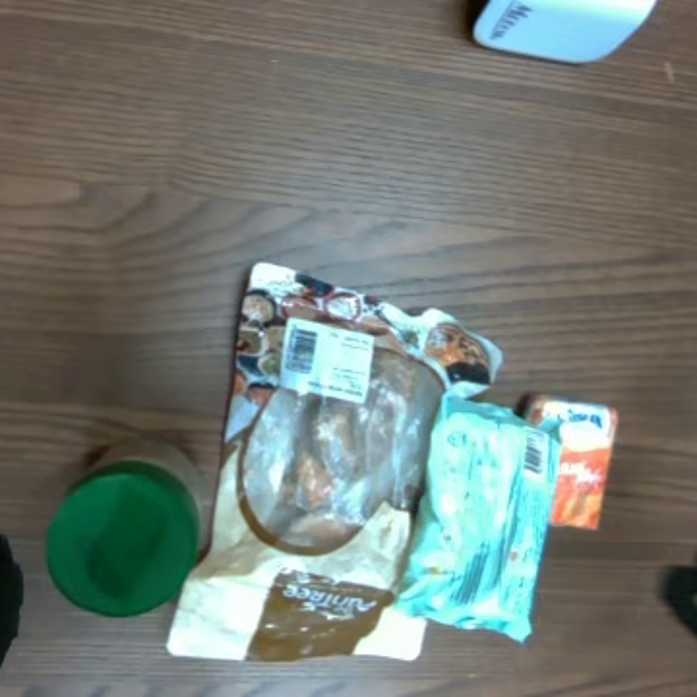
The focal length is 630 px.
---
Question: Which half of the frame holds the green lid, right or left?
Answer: Left

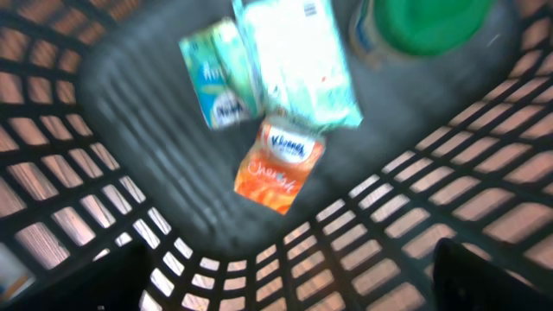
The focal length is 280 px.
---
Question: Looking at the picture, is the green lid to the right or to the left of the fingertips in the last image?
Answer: Right

